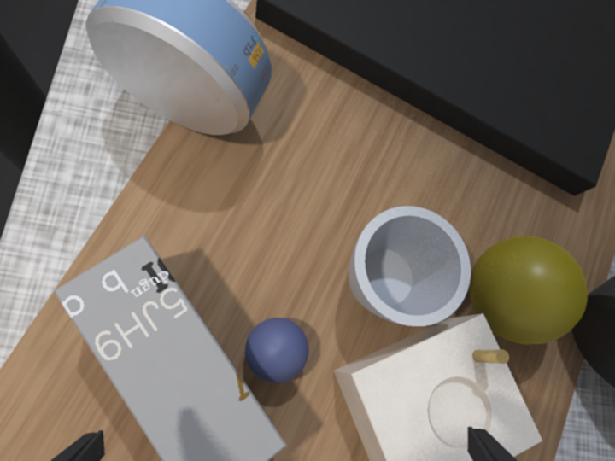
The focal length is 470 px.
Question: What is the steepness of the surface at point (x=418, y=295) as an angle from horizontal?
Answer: ~77°

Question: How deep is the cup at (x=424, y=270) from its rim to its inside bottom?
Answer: ~4.2 centimetres

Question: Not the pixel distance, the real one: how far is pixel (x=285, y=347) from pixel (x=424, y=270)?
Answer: ~8.9 centimetres

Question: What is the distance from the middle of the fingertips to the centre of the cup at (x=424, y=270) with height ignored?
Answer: ~9.4 centimetres

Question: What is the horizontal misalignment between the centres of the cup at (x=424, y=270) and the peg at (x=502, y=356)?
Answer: ~5.4 centimetres

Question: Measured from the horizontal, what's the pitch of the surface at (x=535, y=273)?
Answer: ~23°

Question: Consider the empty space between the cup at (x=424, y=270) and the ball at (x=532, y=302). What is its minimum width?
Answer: ~1.4 centimetres

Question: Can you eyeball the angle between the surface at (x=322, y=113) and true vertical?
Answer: ~90°

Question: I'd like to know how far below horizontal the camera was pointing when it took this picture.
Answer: ~73°

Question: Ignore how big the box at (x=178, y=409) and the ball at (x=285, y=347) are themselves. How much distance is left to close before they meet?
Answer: ~0.6 centimetres

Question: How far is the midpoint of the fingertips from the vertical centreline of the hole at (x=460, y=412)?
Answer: ~9.1 centimetres

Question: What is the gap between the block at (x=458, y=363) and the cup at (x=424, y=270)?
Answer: ~0.7 centimetres

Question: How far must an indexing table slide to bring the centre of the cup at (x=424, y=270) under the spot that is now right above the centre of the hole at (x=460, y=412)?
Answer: ~7.1 centimetres

